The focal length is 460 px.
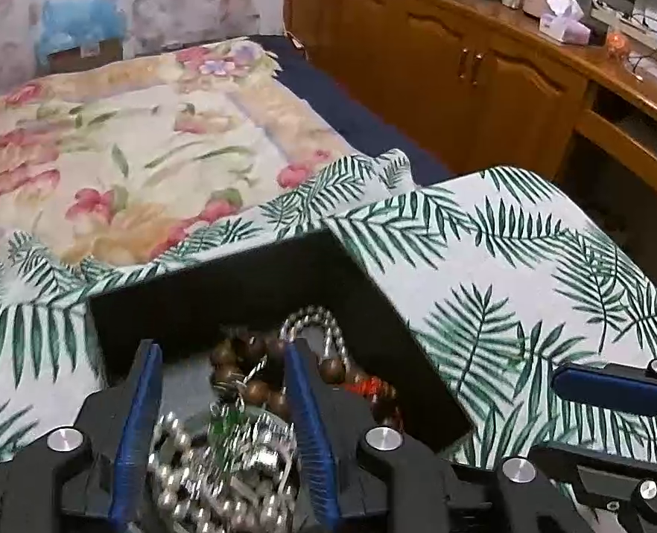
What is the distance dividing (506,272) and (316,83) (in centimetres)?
100.3

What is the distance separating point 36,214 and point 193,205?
286 millimetres

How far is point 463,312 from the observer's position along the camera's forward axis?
0.950 feet

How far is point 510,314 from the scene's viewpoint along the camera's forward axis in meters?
0.29

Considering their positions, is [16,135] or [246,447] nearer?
[246,447]

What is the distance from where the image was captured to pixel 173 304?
20.7 centimetres

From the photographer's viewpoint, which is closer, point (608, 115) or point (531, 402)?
point (531, 402)

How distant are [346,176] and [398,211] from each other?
355 millimetres

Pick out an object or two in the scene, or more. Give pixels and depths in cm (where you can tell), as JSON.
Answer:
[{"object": "silver chain", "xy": [226, 477]}, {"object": "box", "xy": [278, 283], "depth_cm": 23.7}]

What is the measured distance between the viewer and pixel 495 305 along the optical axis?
0.30 metres

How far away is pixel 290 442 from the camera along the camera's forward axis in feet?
0.60

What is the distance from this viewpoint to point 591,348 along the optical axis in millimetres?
283

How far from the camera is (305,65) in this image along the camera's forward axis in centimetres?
125.3

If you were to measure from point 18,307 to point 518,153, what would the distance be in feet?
4.43

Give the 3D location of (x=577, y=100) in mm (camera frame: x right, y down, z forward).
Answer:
(694, -416, 1046)

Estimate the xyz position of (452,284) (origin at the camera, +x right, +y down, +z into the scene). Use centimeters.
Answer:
(8.5, 1.3, 30.5)

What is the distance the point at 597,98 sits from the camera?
3.359 ft

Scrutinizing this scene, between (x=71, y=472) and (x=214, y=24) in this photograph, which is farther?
(x=214, y=24)
